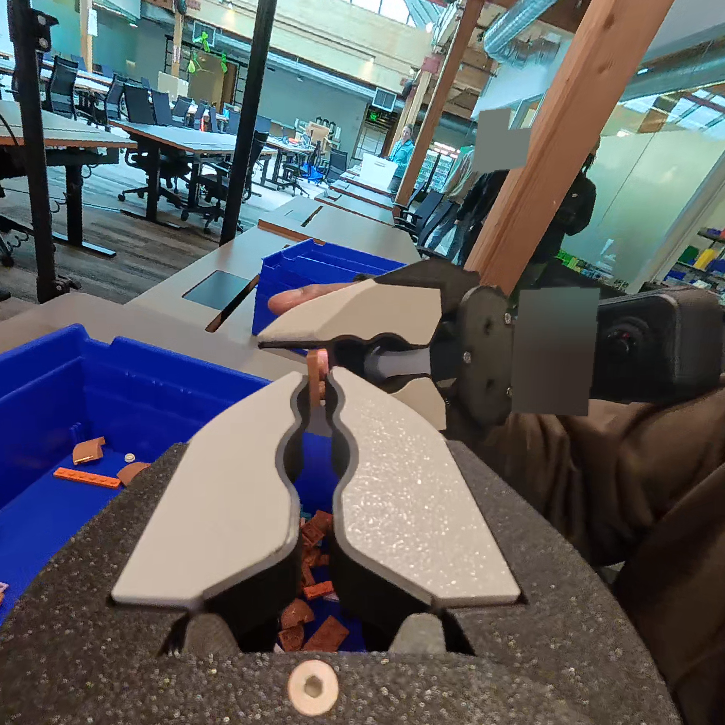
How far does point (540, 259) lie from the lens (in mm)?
2179

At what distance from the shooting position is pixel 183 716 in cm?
4.1

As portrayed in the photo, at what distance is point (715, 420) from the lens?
14.72 inches

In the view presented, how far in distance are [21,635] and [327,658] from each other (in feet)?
0.143

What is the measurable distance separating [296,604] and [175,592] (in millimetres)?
222

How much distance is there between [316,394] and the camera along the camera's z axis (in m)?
0.131

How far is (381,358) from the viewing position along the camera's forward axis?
21.6 cm

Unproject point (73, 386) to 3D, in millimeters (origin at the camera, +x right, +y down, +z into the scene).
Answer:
(-228, 19, 302)

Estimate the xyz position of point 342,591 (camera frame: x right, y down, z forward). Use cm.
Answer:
(-0.4, 4.2, 7.1)

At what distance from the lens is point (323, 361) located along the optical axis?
5.17 inches

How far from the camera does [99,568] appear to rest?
60 mm

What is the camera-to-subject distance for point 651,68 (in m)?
4.931

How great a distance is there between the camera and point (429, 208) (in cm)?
519.0

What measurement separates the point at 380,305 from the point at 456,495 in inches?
4.39

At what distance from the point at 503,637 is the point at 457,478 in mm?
32

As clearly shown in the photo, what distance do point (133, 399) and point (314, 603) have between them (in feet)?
0.687

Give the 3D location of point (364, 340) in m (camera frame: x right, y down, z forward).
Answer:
(0.000, -0.008, 0.173)

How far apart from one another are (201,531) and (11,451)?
281 mm
